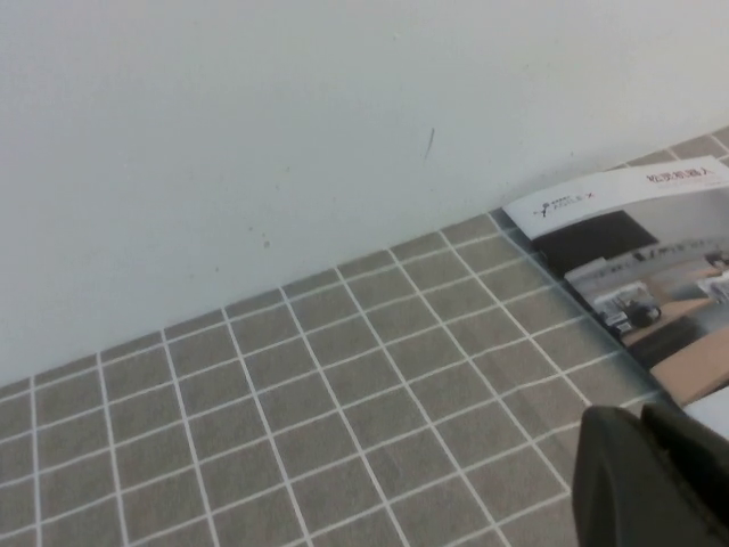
Which is closer: pixel (426, 303), pixel (267, 466)? Answer: Of pixel (426, 303) and pixel (267, 466), the one in front from the camera's view is pixel (267, 466).
Which of pixel (281, 304) and pixel (132, 140) is at the greater distance from the camera? Answer: Of pixel (281, 304) and pixel (132, 140), the more distant from the viewpoint is pixel (281, 304).
How much distance lies between pixel (296, 168) and pixel (132, 140), point to point? Answer: In the real scene, pixel (296, 168) and pixel (132, 140) are separated by 124 mm, point to point.
